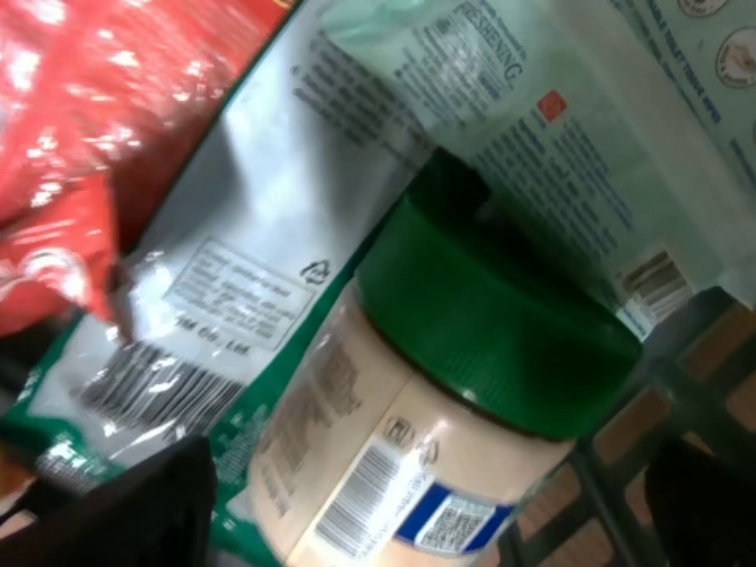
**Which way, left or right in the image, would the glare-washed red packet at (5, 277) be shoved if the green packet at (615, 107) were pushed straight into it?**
left

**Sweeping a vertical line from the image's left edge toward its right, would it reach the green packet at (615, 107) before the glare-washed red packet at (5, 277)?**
no

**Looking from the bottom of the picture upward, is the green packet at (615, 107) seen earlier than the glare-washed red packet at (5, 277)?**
no

